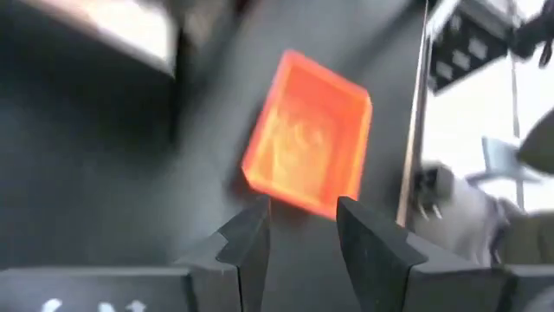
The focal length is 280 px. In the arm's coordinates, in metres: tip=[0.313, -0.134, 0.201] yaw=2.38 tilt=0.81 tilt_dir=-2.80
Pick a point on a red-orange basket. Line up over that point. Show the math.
Red-orange basket: at (308, 148)
Where the gripper would land: (205, 241)
Gap right in the image ≈ 0.115 m
Gap up in the image ≈ 0.114 m
Image right, in the arm's axes = (cos(yaw), sin(yaw)) = (cos(2.38), sin(2.38)) = (-0.724, 0.690)
Image up, in the arm's axes = (-sin(yaw), cos(yaw)) = (-0.690, -0.724)
Move = gap right * image right + gap up * image up = 0.115 * (-0.724, 0.690) + 0.114 * (-0.690, -0.724) = (-0.162, -0.003) m
Target = tip + move = (0.313, -0.134) + (-0.162, -0.003) = (0.151, -0.137) m
Length of the move = sqrt((-0.162)^2 + (-0.003)^2) = 0.162 m
Lined up to begin with (within 0.02 m)? 0.162 >= 0.02, so no
